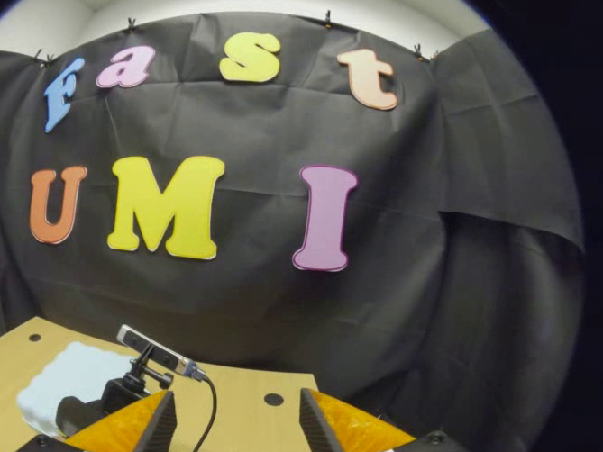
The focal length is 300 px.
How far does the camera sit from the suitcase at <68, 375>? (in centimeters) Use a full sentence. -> The camera is separated from the suitcase at <68, 375> by 43.7 cm.
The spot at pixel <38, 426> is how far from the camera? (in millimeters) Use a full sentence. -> From the lens, the spot at pixel <38, 426> is about 227 mm away.
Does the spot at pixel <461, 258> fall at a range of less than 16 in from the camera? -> no
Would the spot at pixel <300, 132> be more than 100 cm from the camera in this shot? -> no
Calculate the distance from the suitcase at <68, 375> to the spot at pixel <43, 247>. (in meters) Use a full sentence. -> The actual distance between the suitcase at <68, 375> and the spot at pixel <43, 247> is close to 0.558 m.
